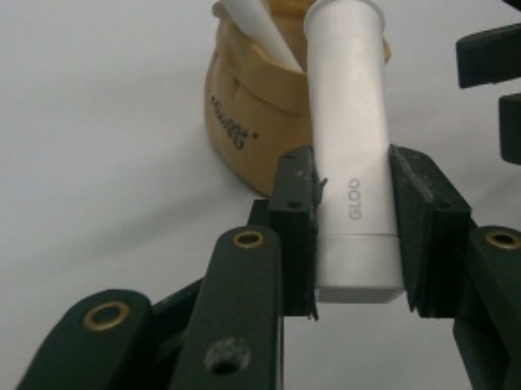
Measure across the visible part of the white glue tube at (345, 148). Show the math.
True span ≈ 1.7 cm
Opposite edges: (315, 150), (389, 146)
Span in the image = √((389 - 315)² + (150 - 146)²) = 74 px
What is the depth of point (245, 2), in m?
0.142
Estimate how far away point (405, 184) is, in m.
0.083
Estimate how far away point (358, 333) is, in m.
0.163
